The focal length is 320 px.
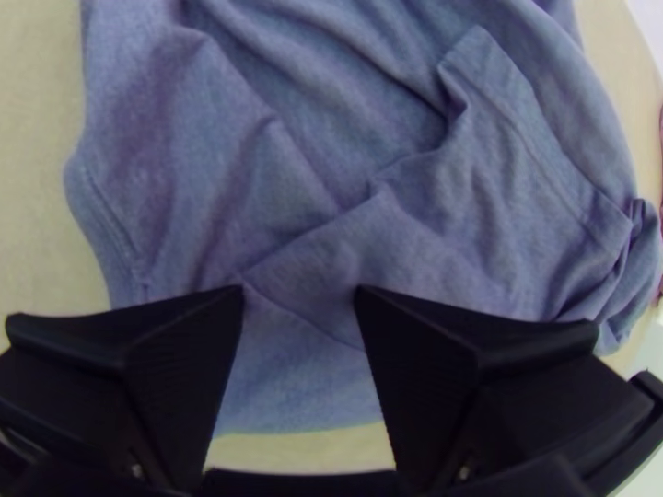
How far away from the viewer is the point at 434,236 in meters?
0.14

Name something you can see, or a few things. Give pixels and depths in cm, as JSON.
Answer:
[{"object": "shirt", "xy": [286, 184], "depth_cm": 11.6}]

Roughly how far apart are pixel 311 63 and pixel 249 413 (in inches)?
6.57

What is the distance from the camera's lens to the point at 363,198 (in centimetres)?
13.3

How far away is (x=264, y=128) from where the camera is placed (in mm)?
105

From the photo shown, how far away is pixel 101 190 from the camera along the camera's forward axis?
0.08 metres

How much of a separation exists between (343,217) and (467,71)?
8.4 centimetres

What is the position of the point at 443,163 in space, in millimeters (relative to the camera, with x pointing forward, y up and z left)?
(117, 33, -45)

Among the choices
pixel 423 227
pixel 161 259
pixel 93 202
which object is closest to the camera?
pixel 93 202

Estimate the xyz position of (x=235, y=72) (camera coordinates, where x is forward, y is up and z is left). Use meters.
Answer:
(0.094, 0.061, 0.033)

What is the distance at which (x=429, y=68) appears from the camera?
114 mm

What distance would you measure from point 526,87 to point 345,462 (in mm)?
244

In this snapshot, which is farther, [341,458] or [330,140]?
[341,458]

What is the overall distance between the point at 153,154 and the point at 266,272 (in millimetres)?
63

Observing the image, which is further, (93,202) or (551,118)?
(551,118)

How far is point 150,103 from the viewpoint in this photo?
0.08 m

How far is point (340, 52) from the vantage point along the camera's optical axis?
113 millimetres

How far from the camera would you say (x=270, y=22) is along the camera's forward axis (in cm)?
10.3
